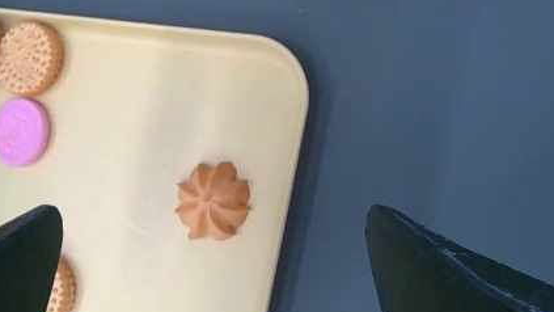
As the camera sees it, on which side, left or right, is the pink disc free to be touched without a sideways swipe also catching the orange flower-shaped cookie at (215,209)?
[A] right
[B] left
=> B
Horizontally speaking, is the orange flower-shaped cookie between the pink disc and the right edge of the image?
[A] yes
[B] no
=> A
